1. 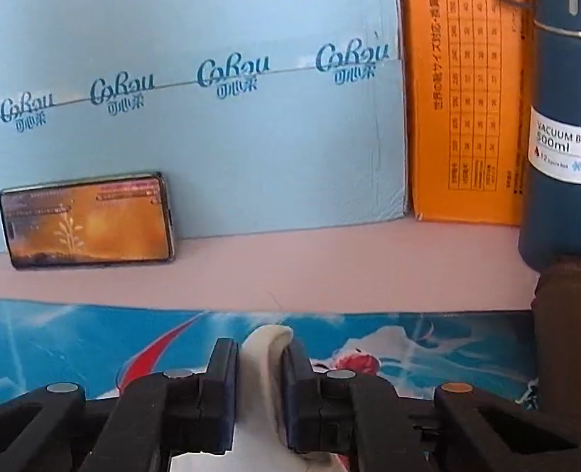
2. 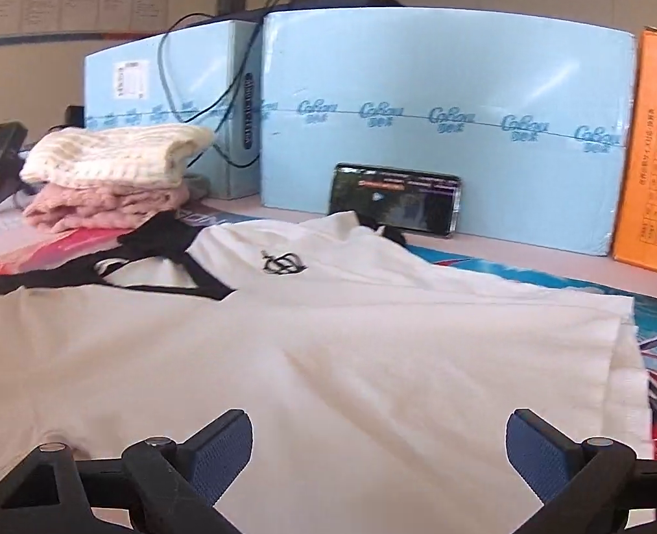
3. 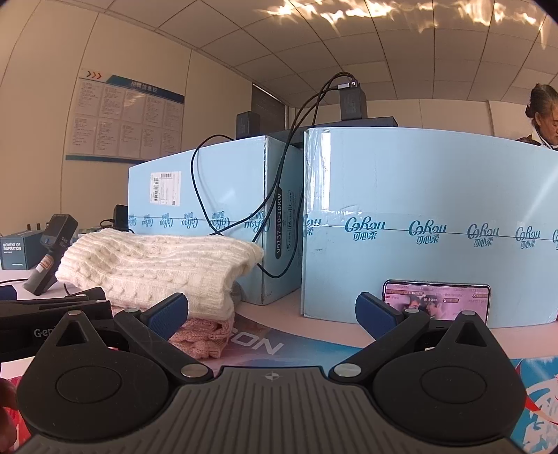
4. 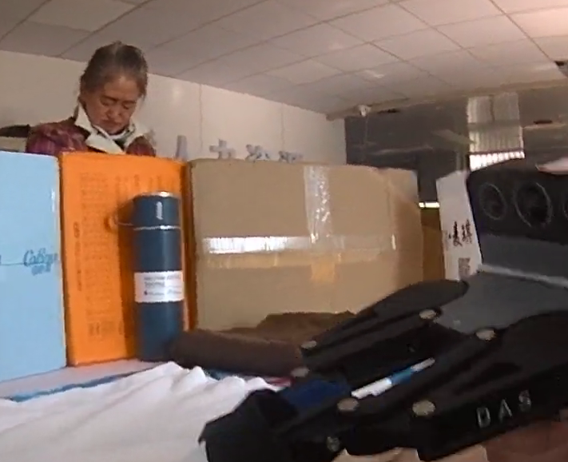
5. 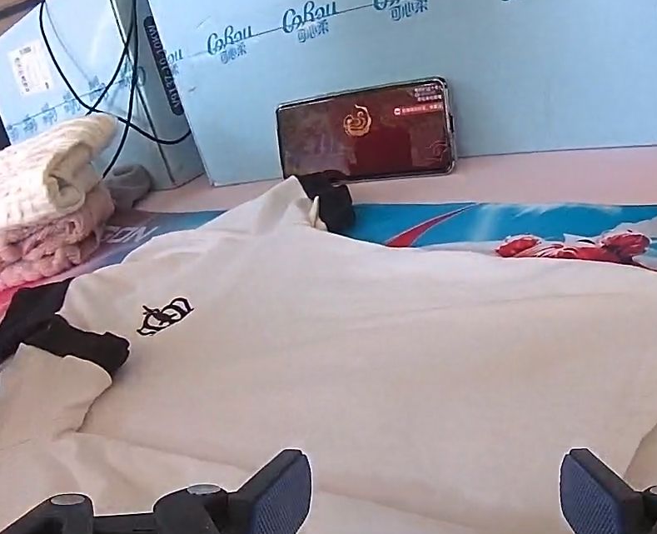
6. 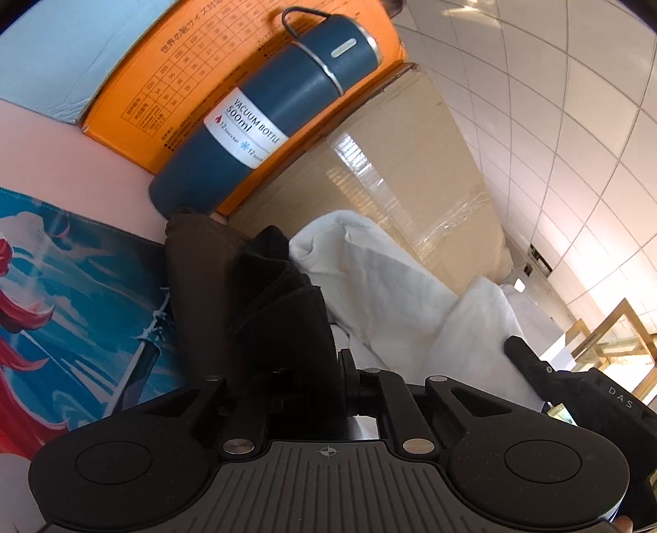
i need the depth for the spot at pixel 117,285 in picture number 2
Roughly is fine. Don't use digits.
three hundred eighty-six millimetres
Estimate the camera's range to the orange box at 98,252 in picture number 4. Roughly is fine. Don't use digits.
seven hundred seventy-nine millimetres
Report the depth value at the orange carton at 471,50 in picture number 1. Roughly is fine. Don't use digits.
three hundred fifty-three millimetres
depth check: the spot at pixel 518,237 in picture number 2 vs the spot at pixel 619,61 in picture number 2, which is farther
the spot at pixel 518,237 in picture number 2
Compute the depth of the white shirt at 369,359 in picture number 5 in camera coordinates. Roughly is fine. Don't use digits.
two hundred sixty-four millimetres
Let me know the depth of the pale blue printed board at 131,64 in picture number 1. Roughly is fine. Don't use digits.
three hundred sixty-nine millimetres
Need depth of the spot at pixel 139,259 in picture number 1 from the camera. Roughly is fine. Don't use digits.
four hundred twenty-six millimetres
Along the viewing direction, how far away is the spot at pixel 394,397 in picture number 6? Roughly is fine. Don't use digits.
eighty-two millimetres
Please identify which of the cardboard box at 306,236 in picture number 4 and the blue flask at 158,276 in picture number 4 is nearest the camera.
the blue flask
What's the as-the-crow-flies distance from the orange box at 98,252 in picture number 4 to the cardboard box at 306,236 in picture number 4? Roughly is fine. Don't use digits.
three hundred twenty-five millimetres
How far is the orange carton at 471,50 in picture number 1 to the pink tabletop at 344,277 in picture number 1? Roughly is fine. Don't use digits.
one hundred ninety-one millimetres
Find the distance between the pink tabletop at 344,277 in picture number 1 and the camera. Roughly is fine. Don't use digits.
three hundred eighty-five millimetres
